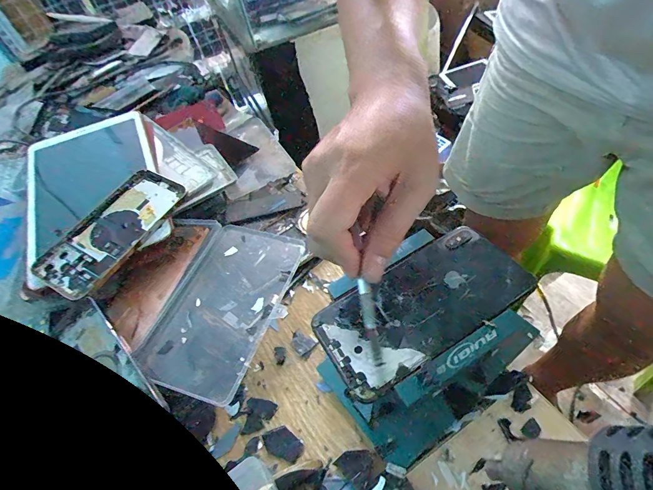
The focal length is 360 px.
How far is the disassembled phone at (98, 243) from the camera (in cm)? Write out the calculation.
Edge pixels: (49, 288), (172, 180)
True size across the line of sight ≈ 17.8 cm
Apparent size = √((172 − 49)² + (288 − 180)²) = 164 px
Distance = focal length × true size / apparent size = 360 × 17.8 / 164 = 39.1 cm
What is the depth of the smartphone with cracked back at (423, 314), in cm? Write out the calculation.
Edge pixels: (333, 363), (506, 254)
True size across the line of sight ≈ 15.1 cm
Apparent size = √((506 − 333)² + (363 − 254)²) = 204 px
Distance = focal length × true size / apparent size = 360 × 15.1 / 204 = 26.6 cm
